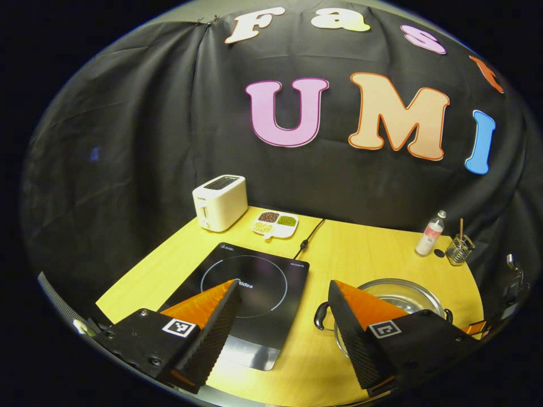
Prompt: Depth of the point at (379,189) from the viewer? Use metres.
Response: 0.546 metres

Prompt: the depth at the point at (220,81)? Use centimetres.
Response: 56.2 centimetres

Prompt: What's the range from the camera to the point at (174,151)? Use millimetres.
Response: 685 millimetres

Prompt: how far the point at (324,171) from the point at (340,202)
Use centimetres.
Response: 14.1 centimetres

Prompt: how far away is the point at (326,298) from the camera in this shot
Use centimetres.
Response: 36.2 centimetres

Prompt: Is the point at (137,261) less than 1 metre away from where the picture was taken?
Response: Yes

